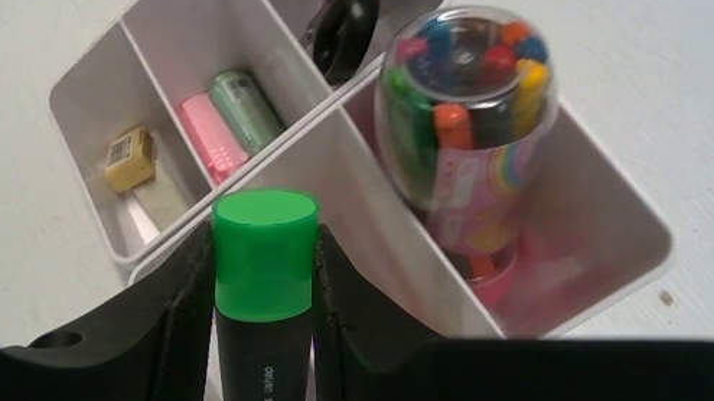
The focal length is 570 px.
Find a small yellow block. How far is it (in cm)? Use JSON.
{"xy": [131, 156], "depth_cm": 28.1}
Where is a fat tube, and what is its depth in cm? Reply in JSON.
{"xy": [472, 137], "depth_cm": 14.0}
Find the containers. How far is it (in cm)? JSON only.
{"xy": [173, 23], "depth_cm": 25.7}
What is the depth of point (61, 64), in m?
0.345
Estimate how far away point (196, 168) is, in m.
0.305
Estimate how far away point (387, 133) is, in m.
0.161
